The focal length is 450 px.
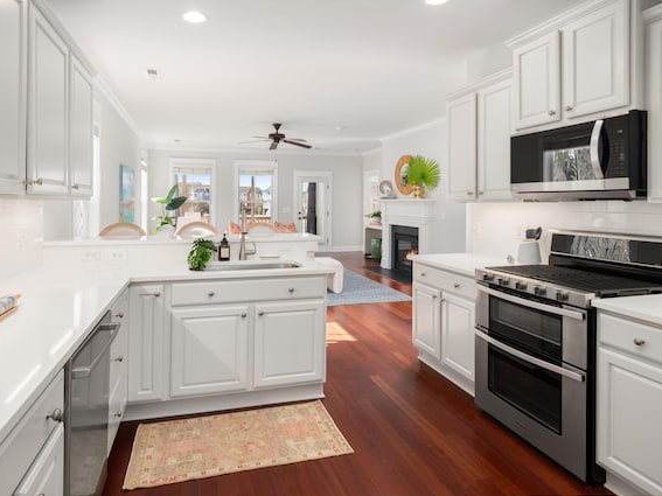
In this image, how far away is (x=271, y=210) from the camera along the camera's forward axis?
10800mm

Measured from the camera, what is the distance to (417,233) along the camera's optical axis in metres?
7.73

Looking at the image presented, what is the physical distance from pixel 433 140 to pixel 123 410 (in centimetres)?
630

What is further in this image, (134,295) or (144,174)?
(144,174)

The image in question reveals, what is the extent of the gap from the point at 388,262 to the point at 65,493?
7552 mm

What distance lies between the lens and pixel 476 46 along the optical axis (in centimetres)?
377

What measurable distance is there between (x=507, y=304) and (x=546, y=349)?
1.10 ft

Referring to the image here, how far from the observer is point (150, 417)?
265 cm

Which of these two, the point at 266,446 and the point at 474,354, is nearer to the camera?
the point at 266,446

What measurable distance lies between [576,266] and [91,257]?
9.75 ft

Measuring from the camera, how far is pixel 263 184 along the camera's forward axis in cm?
1079

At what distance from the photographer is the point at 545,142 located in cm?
268

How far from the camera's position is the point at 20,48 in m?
1.72

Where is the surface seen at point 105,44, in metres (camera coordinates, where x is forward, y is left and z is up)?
(3.68, 1.86, 1.68)

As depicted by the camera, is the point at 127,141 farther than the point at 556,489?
Yes

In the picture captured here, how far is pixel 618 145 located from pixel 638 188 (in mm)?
231

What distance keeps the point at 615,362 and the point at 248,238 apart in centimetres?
230

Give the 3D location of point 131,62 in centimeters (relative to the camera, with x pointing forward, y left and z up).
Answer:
(416, 186, 173)

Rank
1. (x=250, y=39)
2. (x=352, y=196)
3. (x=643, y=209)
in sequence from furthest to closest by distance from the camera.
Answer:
(x=352, y=196), (x=250, y=39), (x=643, y=209)

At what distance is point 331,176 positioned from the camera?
11.2 metres

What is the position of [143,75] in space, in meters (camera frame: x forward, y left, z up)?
(4.58, 1.93, 1.77)

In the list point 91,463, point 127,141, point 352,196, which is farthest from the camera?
point 352,196

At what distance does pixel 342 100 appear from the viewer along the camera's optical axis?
5.73 metres
